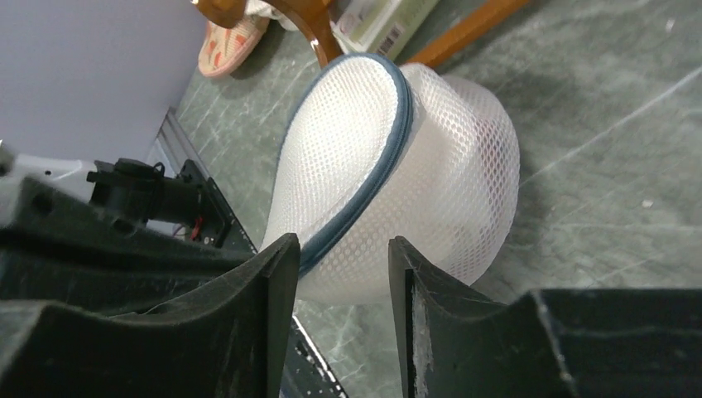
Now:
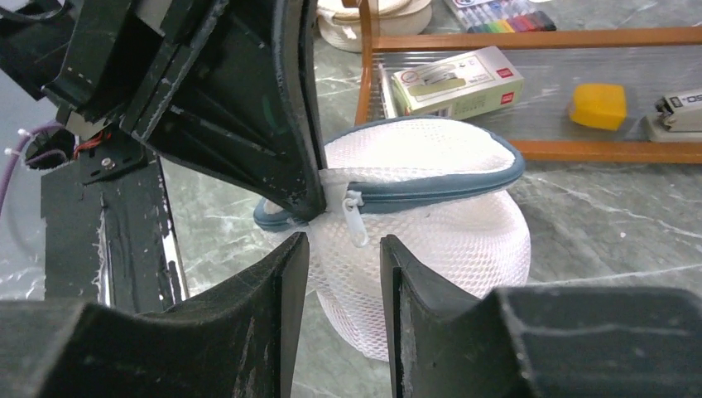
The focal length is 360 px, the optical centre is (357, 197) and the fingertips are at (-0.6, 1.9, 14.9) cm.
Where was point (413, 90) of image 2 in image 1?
[355, 35]
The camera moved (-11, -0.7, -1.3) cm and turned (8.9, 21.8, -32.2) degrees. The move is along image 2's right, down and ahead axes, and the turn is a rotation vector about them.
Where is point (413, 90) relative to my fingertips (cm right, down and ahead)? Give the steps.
Same point in image 1: (355, 35)
Lens distortion: small
Without the rotation = (355, 35) rotated by (-8.9, -21.8, 32.2) degrees = (295, 78)
Parallax in x = 295 - 413 = -118 px
Pixels from centre = 295 - 357 = -62 px
Depth = (focal length * move right - pixels from centre * move ahead) / parallax = (360 * (-11) - (-62) * (-1.3)) / (-118) = (-3960 - 80.6) / (-118) = -4040.6 / (-118) = 34.2 cm
Right of the camera = (x - centre x) * depth / focal length = (413 - 357) * 34.2 / 360 = 5.3 cm
Down from the camera = (y - centre y) * depth / focal length = (90 - 197) * 34.2 / 360 = -10.2 cm
From the fingertips = (right, down, depth) - fingertips = (5.3, -10.2, 34.2) - (-0.6, 1.9, 14.9) = (5.9, -12.1, 19.3) cm
Would closing now pinch that exact spot? no
